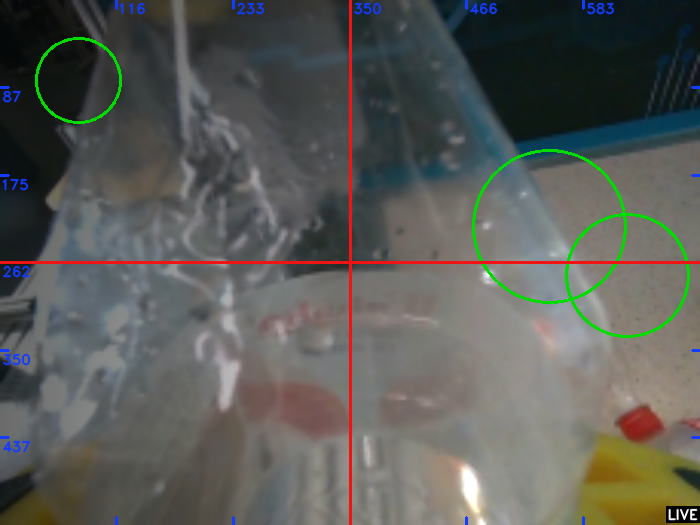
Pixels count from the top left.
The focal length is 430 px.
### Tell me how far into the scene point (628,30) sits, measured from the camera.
approximately 63.9 cm

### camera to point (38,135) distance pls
approximately 229.3 cm

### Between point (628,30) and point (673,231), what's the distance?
approximately 32.8 cm

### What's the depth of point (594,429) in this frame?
approximately 37.8 cm

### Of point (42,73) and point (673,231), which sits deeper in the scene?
point (42,73)

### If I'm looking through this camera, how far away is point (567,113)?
approximately 72.7 cm

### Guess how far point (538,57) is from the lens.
approximately 66.1 cm

